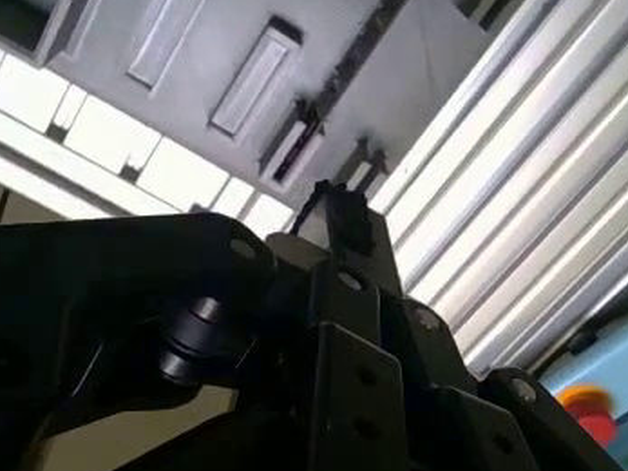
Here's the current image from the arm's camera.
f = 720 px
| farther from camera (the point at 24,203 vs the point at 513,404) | The point at 24,203. |
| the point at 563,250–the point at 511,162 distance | 2.5 in. |
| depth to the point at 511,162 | 14.3 in. |
